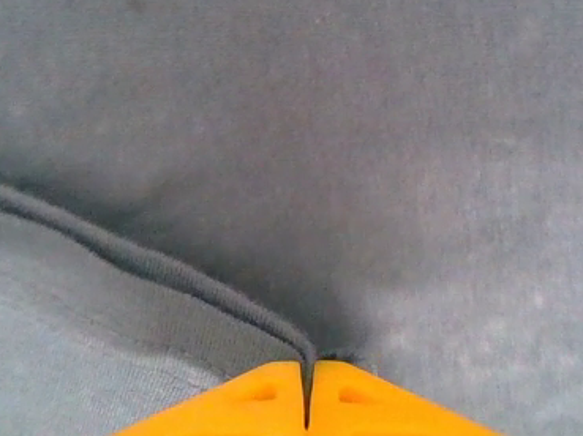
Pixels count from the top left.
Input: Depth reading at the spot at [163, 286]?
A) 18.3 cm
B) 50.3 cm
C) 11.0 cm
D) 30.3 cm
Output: C
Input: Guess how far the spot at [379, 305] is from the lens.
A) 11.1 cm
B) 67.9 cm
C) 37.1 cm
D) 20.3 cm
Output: A
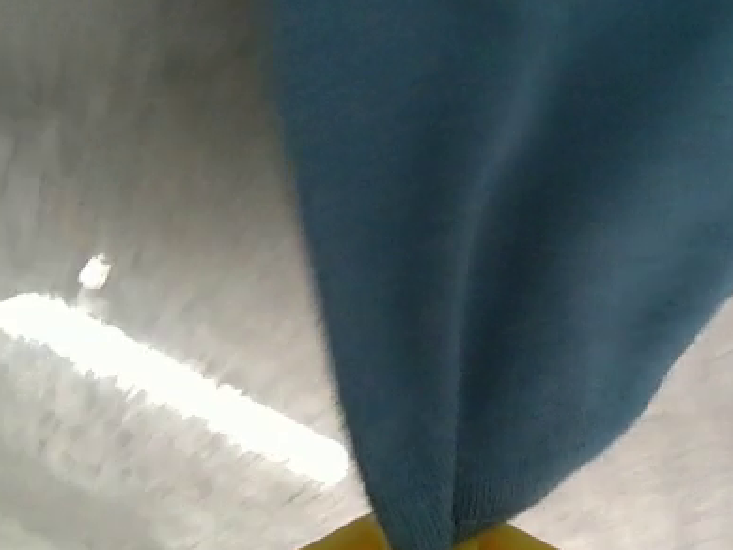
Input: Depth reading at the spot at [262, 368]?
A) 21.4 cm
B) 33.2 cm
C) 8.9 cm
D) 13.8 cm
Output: D
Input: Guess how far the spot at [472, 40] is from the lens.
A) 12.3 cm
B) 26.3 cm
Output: A
